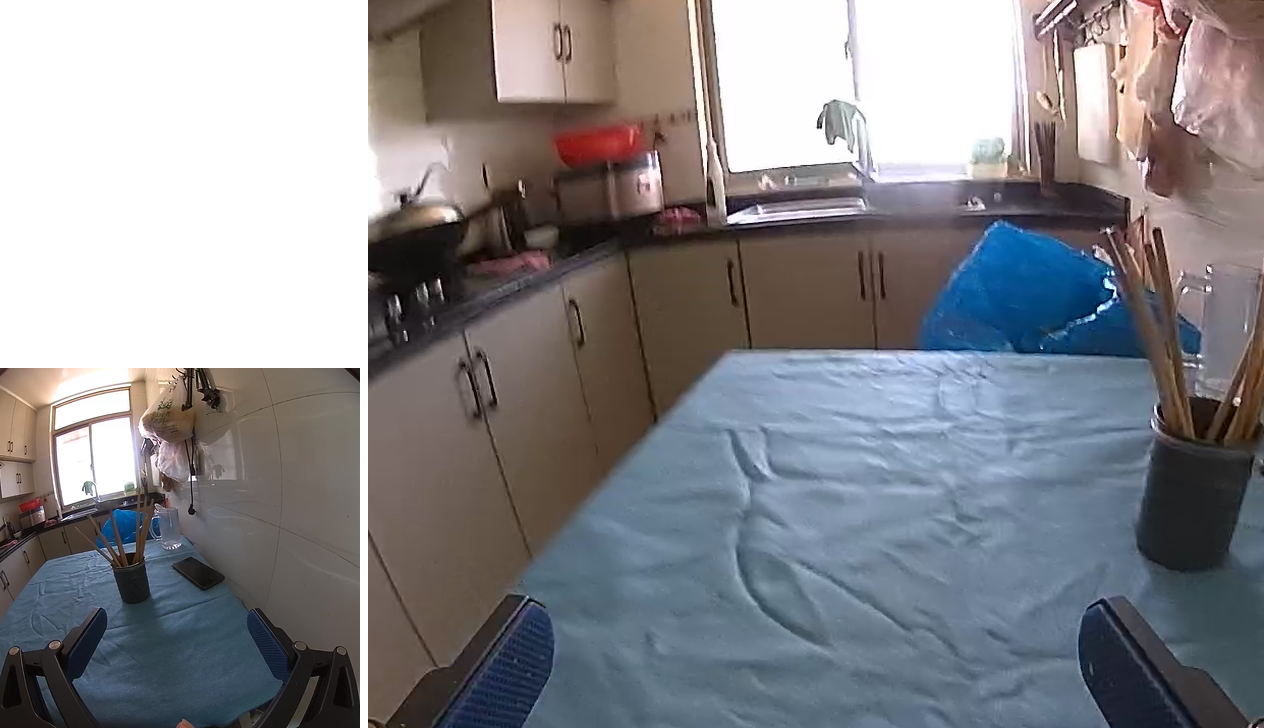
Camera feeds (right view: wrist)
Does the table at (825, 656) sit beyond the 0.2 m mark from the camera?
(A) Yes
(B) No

(A) Yes

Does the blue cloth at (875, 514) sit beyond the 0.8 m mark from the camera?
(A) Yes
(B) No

(B) No

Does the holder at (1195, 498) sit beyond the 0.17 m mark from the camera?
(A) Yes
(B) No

(A) Yes

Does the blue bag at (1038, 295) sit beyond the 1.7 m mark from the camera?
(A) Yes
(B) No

(B) No

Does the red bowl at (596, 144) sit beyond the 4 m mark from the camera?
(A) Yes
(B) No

(B) No

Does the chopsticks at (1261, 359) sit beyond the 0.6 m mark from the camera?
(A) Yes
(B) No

(B) No

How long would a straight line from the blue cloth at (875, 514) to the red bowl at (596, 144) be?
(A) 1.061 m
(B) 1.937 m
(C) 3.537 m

(B) 1.937 m

